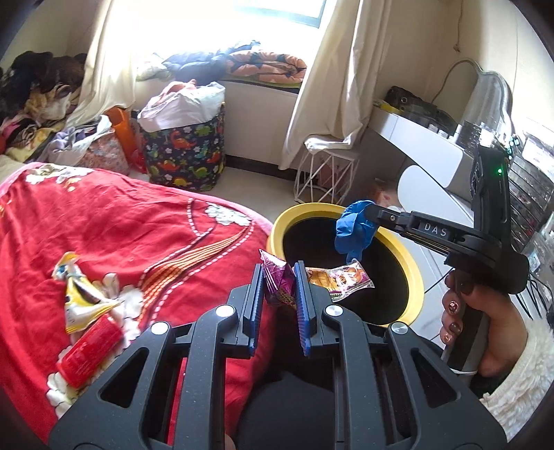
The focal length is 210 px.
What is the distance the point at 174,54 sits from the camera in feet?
3.701

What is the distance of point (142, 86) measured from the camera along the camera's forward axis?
1.154 meters

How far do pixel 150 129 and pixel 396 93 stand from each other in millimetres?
1500

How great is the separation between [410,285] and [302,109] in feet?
3.707

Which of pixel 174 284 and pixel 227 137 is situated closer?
pixel 174 284

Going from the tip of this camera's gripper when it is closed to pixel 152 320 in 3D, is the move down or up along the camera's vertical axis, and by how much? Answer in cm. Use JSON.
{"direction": "down", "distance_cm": 6.9}

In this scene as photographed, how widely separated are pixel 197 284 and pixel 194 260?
0.036m

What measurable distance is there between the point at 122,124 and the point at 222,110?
0.764m

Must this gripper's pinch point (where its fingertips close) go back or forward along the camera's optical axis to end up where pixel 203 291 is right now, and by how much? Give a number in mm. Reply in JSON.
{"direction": "forward", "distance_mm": 94}

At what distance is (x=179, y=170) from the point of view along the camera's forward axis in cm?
111.7

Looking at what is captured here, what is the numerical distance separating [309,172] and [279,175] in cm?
30.4

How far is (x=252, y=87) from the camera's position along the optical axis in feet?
3.946

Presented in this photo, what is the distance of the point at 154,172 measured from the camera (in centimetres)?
114.4

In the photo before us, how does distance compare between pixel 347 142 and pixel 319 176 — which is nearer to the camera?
pixel 347 142

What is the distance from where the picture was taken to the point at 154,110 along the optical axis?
85.8 centimetres

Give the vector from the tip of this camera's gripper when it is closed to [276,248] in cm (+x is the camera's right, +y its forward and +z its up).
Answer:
(0.0, 15.1, -0.2)

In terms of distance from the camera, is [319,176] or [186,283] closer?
[186,283]

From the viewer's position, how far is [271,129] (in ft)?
4.522

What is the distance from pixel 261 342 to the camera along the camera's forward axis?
21.4 cm

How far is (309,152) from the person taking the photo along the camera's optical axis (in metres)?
1.217

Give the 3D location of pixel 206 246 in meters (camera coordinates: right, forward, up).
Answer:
(-0.097, 0.280, -0.036)

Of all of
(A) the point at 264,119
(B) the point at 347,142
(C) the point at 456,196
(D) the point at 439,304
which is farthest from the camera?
(A) the point at 264,119

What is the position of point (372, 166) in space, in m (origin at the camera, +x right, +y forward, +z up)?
(0.689, 1.400, 0.387)

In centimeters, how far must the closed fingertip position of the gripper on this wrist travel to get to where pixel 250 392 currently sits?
14.5

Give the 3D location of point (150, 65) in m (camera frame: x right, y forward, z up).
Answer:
(-0.980, 1.109, 1.204)

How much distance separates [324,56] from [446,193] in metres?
0.986

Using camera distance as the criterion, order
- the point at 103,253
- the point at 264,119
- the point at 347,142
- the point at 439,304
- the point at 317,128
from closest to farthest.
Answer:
the point at 103,253, the point at 439,304, the point at 347,142, the point at 317,128, the point at 264,119
